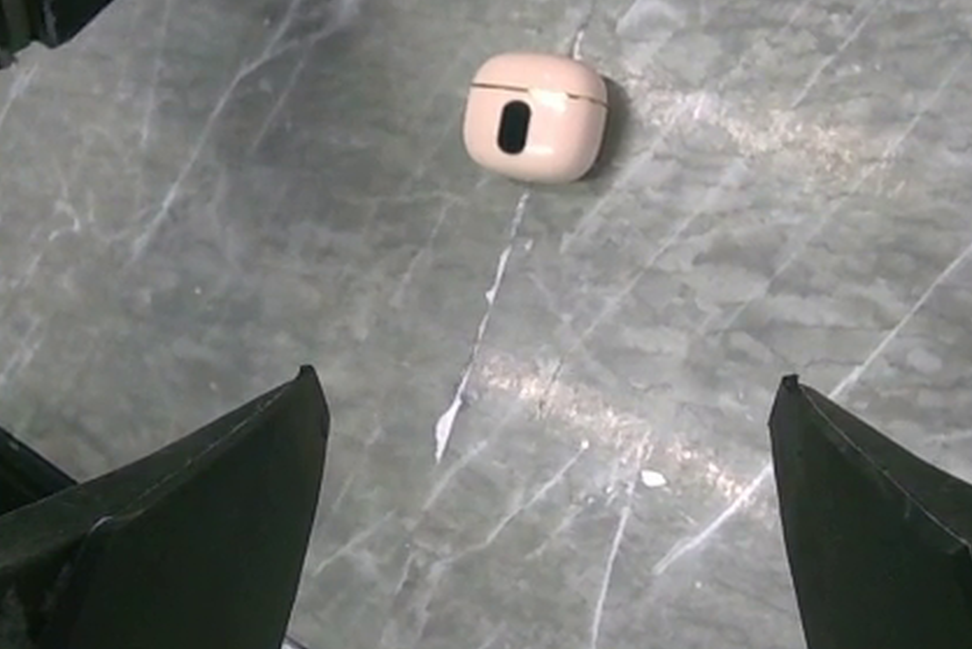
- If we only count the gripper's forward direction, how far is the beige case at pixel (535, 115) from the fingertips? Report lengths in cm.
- 16.7 cm
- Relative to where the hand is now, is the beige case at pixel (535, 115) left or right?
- Left
